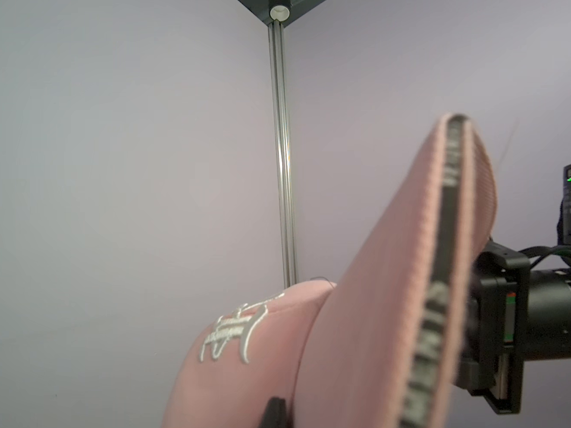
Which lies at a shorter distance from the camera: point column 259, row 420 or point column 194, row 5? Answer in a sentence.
It's point column 259, row 420.
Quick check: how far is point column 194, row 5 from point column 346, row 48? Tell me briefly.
Roughly 33.5 cm in a straight line.
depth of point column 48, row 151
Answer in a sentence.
Its depth is about 41.0 cm.
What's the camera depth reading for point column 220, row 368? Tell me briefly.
Estimated at 11.0 cm.
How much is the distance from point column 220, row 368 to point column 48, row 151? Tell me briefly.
Around 44.2 cm, point to point.
